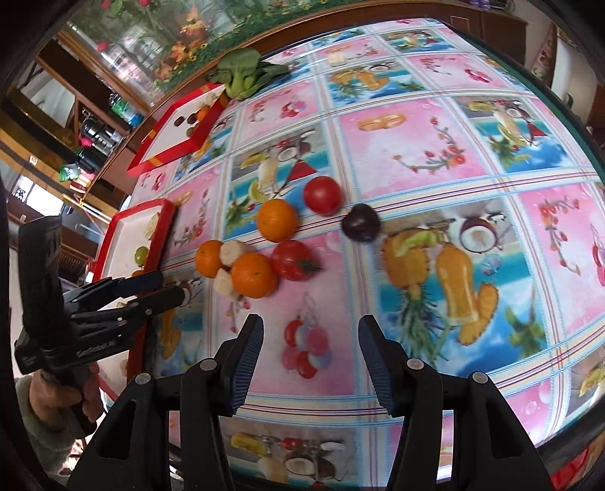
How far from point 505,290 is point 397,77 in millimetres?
298

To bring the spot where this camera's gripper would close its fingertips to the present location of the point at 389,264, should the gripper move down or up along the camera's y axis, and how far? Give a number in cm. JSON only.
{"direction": "up", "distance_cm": 3.3}

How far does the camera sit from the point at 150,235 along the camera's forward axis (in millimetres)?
268

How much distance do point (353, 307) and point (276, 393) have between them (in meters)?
0.089

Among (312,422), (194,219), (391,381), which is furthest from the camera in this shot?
(194,219)

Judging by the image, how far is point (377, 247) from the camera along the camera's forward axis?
0.169 metres

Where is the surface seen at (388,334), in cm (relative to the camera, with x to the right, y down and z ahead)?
(5.3, 5.0, 14.5)

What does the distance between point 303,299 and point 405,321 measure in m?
0.078

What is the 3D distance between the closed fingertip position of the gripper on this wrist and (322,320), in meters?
0.039

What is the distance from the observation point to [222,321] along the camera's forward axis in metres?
0.199

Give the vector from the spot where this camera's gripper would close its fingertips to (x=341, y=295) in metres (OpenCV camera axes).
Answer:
(0.023, -0.011, 0.038)

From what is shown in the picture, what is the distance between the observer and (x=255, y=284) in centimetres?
16.7

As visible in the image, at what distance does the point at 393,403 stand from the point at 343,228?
0.412 feet

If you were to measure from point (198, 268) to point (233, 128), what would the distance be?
0.253m

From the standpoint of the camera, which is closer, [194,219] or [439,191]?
[439,191]

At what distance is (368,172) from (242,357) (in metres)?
0.182

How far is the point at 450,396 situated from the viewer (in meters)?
0.060

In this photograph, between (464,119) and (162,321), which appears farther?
(162,321)

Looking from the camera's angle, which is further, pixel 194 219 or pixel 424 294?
pixel 194 219

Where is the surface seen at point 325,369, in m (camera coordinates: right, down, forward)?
(0.012, 0.077, 0.151)

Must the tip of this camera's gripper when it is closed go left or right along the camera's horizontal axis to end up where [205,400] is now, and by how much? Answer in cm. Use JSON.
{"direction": "left", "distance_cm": 3.3}

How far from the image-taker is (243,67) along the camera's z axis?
293 mm

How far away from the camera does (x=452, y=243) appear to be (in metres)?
0.148

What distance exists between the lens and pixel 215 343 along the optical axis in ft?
0.637

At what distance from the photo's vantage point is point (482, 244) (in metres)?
0.138

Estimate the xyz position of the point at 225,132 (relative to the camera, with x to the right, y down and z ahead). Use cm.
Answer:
(-13.7, -21.2, 32.6)

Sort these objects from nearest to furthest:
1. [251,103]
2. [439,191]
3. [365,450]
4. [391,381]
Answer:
[391,381] < [365,450] < [439,191] < [251,103]
